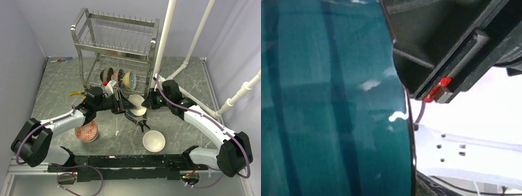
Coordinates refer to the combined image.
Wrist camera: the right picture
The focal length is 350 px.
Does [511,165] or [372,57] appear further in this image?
[511,165]

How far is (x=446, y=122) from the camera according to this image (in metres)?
0.794

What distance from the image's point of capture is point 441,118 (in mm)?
789

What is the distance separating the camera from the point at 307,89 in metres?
0.093

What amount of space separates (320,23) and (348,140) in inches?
1.34

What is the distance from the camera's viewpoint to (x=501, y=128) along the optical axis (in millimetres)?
772

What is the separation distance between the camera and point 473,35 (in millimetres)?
191

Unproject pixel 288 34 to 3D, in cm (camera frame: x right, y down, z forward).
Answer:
(-2.9, -1.8, 9.6)

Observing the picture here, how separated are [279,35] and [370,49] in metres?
0.026

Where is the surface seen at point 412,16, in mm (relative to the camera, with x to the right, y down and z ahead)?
(10, -41, 185)

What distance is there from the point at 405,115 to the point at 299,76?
31 millimetres

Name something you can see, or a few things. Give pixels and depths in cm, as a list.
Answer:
- bowl (313, 103): 9.3 cm

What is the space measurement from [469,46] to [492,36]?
13 mm

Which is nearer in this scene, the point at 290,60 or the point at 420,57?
the point at 290,60

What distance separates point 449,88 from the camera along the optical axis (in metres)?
0.213

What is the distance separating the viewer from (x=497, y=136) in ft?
2.560

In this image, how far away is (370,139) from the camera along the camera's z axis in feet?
0.318

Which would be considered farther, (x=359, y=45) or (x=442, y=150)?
(x=442, y=150)
